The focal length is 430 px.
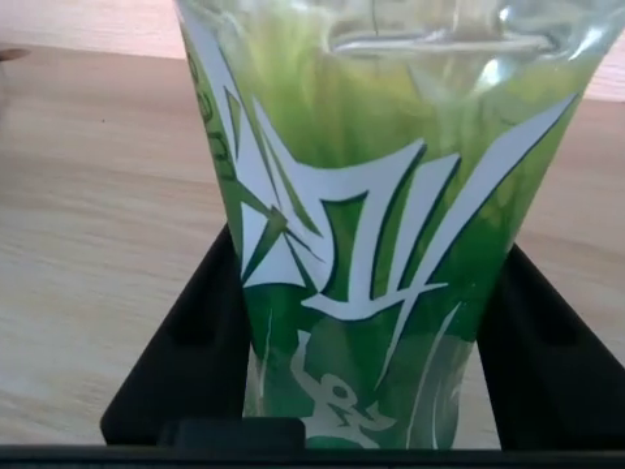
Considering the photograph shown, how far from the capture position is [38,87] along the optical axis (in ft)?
1.433

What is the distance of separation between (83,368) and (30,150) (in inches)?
9.01

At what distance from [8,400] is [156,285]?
0.249 feet

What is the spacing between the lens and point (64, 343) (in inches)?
7.91

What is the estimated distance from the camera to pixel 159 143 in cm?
33.9

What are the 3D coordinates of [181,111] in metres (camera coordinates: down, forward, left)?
(-0.109, 0.382, 0.116)

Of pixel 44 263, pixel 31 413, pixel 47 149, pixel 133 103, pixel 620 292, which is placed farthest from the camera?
pixel 133 103

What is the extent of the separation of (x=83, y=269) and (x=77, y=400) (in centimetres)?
8.2

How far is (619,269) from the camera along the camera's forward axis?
22.0 centimetres

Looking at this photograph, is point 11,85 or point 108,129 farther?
point 11,85

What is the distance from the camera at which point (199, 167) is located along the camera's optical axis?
1.021ft

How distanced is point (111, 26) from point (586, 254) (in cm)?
52.5

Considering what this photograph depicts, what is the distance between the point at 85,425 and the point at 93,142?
24.5cm

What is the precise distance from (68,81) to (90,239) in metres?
0.276

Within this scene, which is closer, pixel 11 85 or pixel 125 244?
pixel 125 244

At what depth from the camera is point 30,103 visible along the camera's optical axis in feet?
1.334

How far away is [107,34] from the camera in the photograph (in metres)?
0.501

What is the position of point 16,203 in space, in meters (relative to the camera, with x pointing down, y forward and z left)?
(-0.020, 0.288, 0.195)

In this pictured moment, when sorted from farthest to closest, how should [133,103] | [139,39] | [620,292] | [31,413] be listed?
[139,39] > [133,103] > [620,292] > [31,413]

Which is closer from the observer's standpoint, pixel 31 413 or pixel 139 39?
pixel 31 413

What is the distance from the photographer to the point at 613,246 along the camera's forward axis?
0.232m

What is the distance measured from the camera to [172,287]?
0.224 m

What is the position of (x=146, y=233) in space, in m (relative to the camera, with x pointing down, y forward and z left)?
(0.000, 0.258, 0.099)
